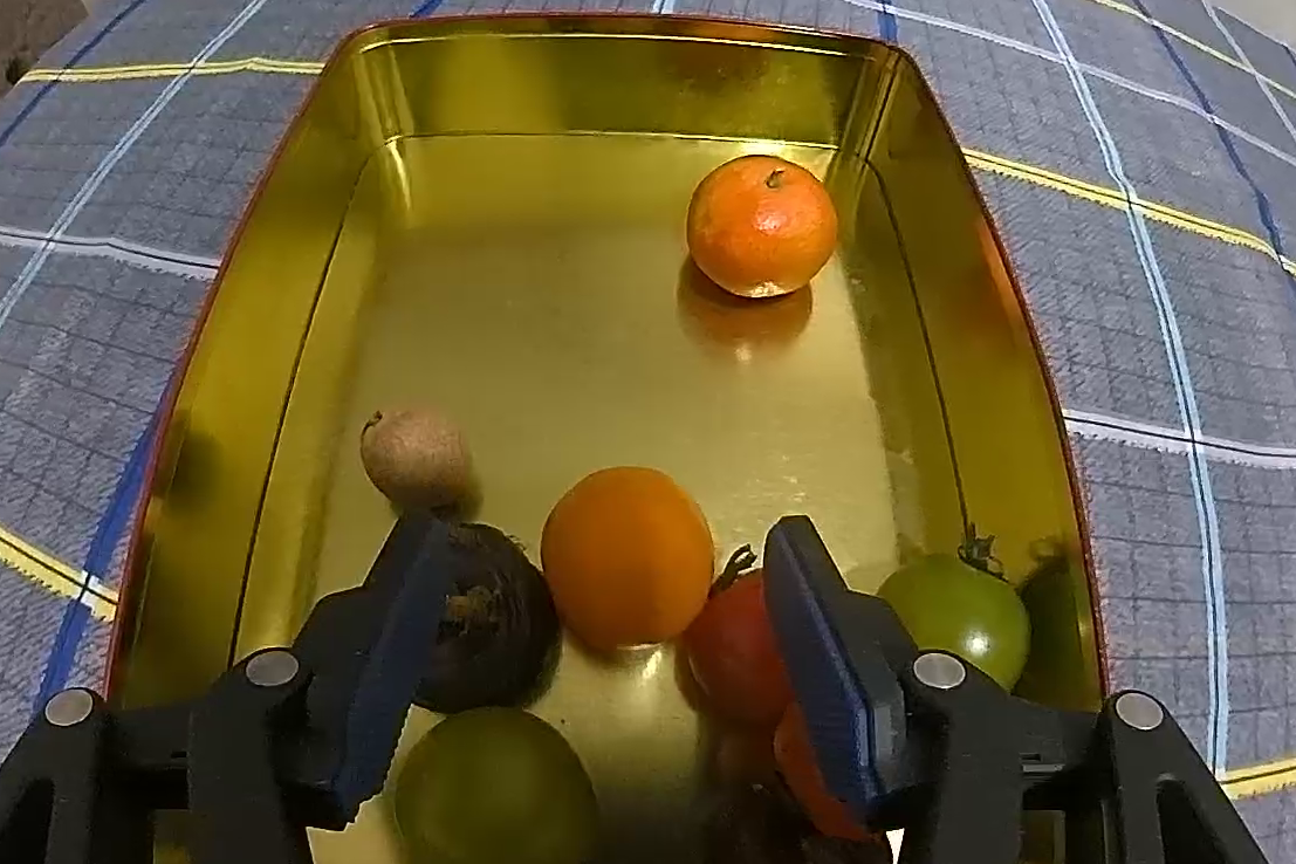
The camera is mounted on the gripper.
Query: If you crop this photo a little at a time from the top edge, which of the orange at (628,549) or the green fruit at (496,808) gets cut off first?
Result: the orange
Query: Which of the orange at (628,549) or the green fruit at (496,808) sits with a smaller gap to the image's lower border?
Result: the green fruit
